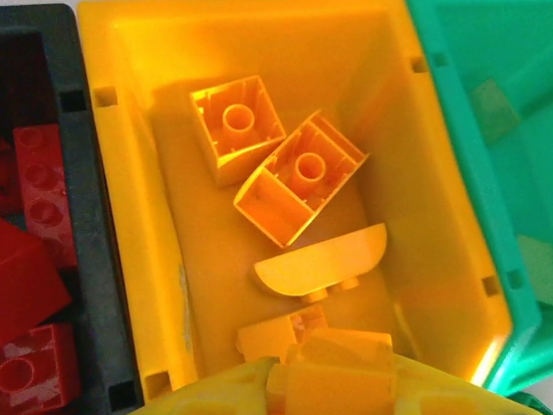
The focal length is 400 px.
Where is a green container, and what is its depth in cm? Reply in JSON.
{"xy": [536, 69], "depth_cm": 23.4}
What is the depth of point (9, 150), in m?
0.175
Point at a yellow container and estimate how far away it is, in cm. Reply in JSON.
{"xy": [339, 54], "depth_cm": 17.2}
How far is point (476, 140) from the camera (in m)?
0.150
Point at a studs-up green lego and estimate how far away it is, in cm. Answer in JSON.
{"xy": [549, 263], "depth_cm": 20.1}
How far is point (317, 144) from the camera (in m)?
0.175
